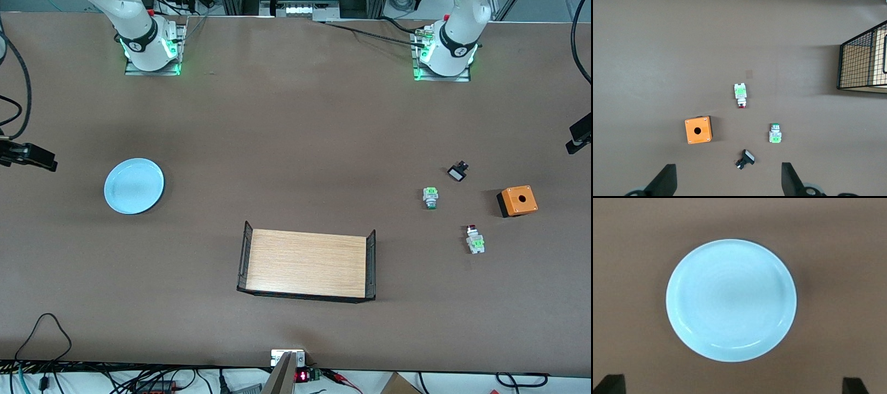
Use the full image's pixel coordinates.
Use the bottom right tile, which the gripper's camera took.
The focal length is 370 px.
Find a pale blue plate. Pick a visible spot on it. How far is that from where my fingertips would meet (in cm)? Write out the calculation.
Where the fingertips would meet: at (737, 386), depth ≈ 16.4 cm
Pale blue plate: at (731, 299), depth ≈ 54.1 cm
Forward = object depth - fingertip depth = 54.1 - 16.4 = 37.7 cm
Right of the fingertips ≈ -3.4 cm
Down from the fingertips ≈ 0.9 cm
Total distance = √(forward² + right² + down²) = √(37.7² + (-3.4)² + 0.9²) = 37.9 cm
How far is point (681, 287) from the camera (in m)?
0.533
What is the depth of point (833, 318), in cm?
55.6
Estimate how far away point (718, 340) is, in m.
0.554
